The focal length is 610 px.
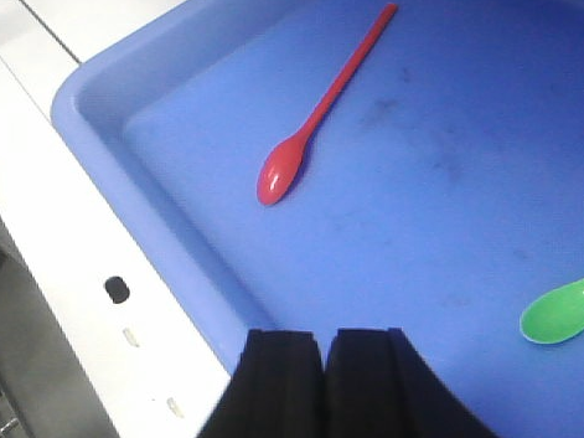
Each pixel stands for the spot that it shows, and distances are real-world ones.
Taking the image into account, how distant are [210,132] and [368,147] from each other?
0.083 metres

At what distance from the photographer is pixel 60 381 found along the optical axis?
115.1 centimetres

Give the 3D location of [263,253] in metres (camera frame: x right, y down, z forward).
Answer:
(-0.012, 0.015, 0.261)

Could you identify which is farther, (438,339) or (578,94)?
(578,94)

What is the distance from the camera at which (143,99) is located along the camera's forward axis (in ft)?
1.082

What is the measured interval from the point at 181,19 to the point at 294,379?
0.901ft

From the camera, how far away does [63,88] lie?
0.313 meters

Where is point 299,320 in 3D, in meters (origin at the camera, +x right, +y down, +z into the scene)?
(0.003, 0.039, 0.238)

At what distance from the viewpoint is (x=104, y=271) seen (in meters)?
0.276

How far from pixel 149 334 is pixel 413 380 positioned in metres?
0.174

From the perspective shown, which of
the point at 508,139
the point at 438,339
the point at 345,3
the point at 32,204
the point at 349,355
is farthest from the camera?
the point at 345,3

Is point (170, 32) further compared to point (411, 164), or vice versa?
point (170, 32)

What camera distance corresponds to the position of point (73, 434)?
42.84 inches

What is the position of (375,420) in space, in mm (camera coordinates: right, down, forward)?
(12, 28, 87)

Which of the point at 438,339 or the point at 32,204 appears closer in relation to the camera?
the point at 438,339

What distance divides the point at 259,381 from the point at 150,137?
0.248 metres

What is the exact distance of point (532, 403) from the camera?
20.0 centimetres

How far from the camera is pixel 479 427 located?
8.6 cm

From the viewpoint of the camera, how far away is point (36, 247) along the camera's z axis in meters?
0.298

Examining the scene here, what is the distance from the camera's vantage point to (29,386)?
116.1 cm

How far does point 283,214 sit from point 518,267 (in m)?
0.101

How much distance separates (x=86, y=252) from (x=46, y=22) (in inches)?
8.33

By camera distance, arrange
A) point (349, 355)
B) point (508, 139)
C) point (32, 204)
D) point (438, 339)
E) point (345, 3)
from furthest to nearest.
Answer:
point (345, 3)
point (32, 204)
point (508, 139)
point (438, 339)
point (349, 355)
